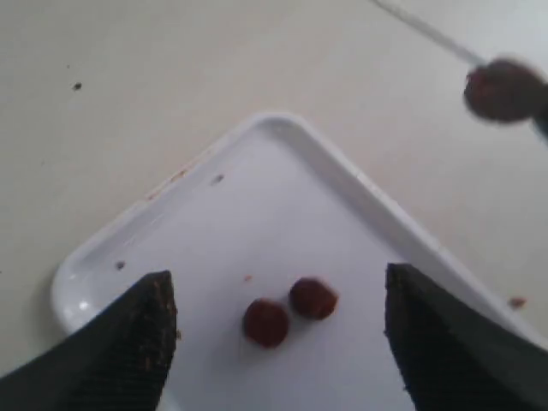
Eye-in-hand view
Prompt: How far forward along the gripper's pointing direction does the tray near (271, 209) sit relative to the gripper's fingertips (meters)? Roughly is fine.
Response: About 0.15 meters, forward only.

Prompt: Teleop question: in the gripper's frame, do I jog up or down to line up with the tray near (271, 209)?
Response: Go down.

